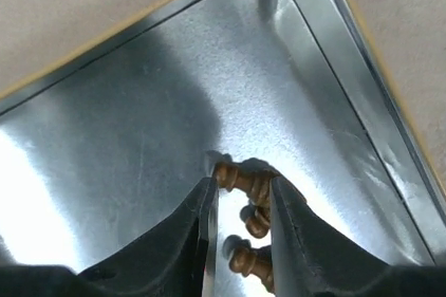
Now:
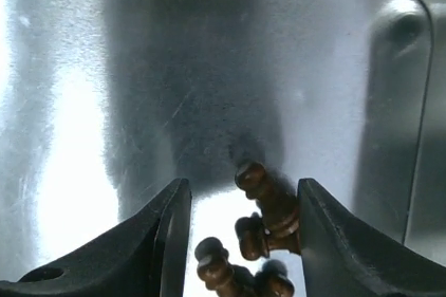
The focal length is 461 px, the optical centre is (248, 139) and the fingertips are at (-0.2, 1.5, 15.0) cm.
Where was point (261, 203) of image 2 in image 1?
[243, 189]
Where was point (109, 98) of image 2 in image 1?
[89, 181]
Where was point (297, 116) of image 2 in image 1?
[230, 111]
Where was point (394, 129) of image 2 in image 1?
[309, 74]
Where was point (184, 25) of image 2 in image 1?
[110, 100]
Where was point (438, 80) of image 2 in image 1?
[312, 20]
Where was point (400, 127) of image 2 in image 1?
[312, 71]
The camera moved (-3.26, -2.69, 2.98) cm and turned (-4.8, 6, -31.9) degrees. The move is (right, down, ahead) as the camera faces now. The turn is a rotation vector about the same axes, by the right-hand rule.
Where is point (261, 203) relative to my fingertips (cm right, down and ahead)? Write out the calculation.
Same point in image 1: (243, 189)
Lens distortion: small
Corrected for the turn = (243, 189) rotated by (4.8, -6, 31.9) degrees = (182, 129)
Shift in x = 182 − 261 = -79 px
Pixels from centre = 182 − 248 = -66 px
Depth = (focal length × move right − pixels from centre × move ahead) ÷ shift = (461 × (-3.26) − (-66) × 2.98) ÷ (-79) = (-1502.86 − (-196.68)) ÷ (-79) = -1306.18 ÷ (-79) = 16.5 cm
Right of the camera = (x − centre x) × depth ÷ focal length = (261 − 248) × 16.5 ÷ 461 = 0.5 cm
Down from the camera = (y − centre y) × depth ÷ focal length = (203 − 139) × 16.5 ÷ 461 = 2.3 cm
From the fingertips = (right, down, depth) − fingertips = (0.5, 2.3, 16.5) − (-0.2, 1.5, 15.0) = (0.7, 0.8, 1.5) cm
Between the fingers? maybe
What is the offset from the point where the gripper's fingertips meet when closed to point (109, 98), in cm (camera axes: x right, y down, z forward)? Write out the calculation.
Same point in image 1: (89, 181)
Lens distortion: small
Corrected for the turn = (89, 181) rotated by (4.8, -6, 31.9) degrees = (47, 37)
Shift in x = 47 − 109 = -62 px
Pixels from centre = 47 − 248 = -201 px
Depth = (focal length × move right − pixels from centre × move ahead) ÷ shift = (461 × (-3.26) − (-201) × 2.98) ÷ (-62) = (-1502.86 − (-598.98)) ÷ (-62) = -903.88 ÷ (-62) = 14.6 cm
Right of the camera = (x − centre x) × depth ÷ focal length = (109 − 248) × 14.6 ÷ 461 = -4.4 cm
Down from the camera = (y − centre y) × depth ÷ focal length = (98 − 139) × 14.6 ÷ 461 = -1.3 cm
From the fingertips = (right, down, depth) − fingertips = (-4.4, -1.3, 14.6) − (-0.2, 1.5, 15.0) = (-4.2, -2.8, -0.4) cm
Between the fingers? no
